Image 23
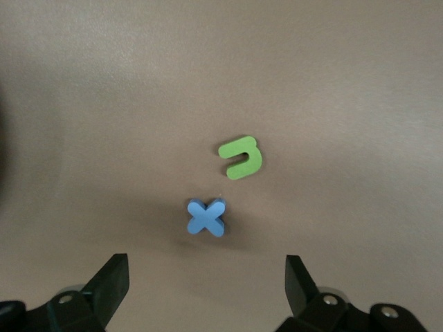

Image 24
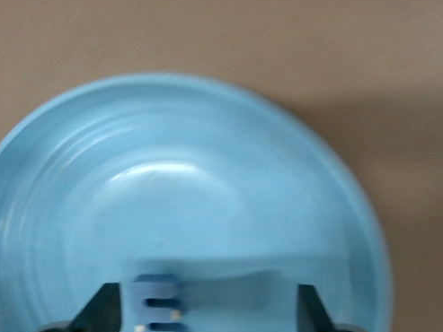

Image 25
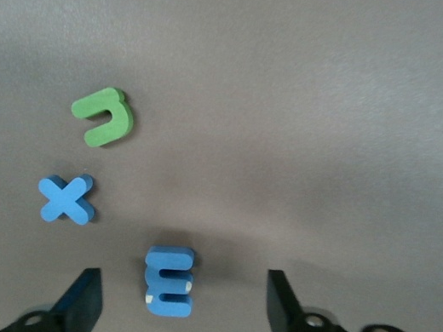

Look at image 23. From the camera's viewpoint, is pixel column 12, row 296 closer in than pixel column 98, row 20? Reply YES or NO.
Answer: NO
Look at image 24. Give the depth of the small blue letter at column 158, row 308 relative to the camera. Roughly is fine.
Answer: 18 cm
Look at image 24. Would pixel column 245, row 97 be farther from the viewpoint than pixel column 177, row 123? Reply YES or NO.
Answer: NO
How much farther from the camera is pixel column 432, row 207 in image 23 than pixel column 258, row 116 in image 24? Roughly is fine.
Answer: 4 cm
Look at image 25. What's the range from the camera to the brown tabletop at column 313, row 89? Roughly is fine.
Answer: 16 cm
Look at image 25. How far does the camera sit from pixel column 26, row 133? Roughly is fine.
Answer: 16 cm
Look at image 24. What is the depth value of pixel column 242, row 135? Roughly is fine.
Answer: 16 cm
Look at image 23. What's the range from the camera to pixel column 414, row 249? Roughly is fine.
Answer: 18 cm
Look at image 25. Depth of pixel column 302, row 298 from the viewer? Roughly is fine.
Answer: 18 cm
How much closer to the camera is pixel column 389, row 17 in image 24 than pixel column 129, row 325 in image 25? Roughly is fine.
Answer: 3 cm
